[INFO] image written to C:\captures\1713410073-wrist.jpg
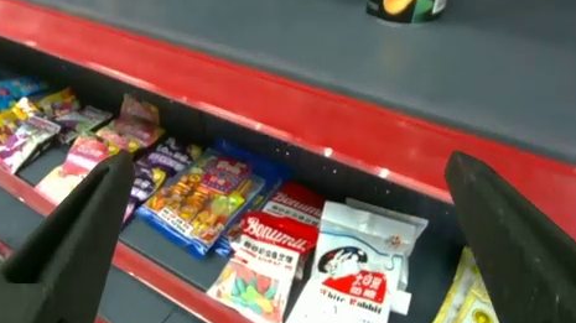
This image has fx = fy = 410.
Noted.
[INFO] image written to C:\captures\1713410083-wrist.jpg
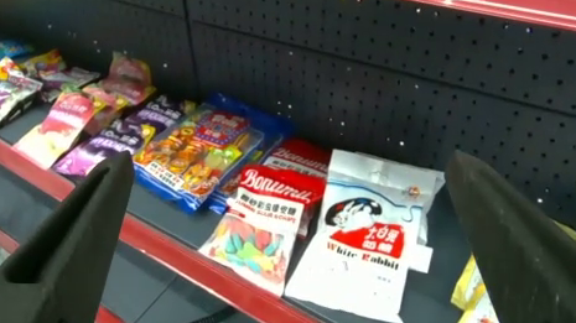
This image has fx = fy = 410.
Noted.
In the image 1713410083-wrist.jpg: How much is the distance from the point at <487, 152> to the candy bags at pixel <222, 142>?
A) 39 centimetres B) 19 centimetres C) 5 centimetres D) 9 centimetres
A)
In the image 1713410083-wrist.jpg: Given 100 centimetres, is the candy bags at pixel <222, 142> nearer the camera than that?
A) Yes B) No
A)
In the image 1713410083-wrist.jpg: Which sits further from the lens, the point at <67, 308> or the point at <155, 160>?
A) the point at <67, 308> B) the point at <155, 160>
B)
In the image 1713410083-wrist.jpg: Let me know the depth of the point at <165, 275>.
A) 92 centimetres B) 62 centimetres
A)
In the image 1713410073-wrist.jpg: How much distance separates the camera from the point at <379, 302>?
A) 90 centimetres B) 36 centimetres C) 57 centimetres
C)
